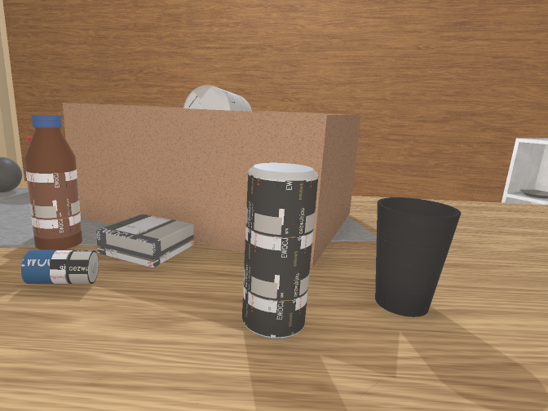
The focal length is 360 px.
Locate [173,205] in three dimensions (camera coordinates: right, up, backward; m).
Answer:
(-0.133, 0.001, -0.468)

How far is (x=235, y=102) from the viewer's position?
1.838ft

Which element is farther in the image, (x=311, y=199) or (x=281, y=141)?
(x=281, y=141)

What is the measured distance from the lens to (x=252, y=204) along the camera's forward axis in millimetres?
267

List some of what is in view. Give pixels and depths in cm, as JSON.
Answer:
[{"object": "ball", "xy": [0, 174], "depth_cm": 62.0}, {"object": "box", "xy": [145, 240], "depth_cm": 38.7}, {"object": "can", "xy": [278, 248], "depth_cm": 26.4}, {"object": "bottle", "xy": [52, 186], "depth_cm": 39.7}]

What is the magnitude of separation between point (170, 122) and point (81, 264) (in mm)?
200

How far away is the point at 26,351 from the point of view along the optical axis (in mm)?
250

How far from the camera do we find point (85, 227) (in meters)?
0.499

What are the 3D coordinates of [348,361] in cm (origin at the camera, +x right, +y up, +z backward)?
(5.4, -11.4, -27.0)

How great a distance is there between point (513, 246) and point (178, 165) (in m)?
0.486

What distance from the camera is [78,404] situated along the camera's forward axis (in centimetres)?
21.0

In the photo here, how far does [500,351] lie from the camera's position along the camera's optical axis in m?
0.299

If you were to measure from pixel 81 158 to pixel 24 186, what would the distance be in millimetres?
319

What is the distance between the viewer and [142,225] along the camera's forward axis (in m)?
0.433

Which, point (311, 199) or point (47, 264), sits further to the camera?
point (47, 264)

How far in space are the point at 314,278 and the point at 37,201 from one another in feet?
1.072

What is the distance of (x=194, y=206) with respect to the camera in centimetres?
45.7

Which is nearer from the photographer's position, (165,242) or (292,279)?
(292,279)
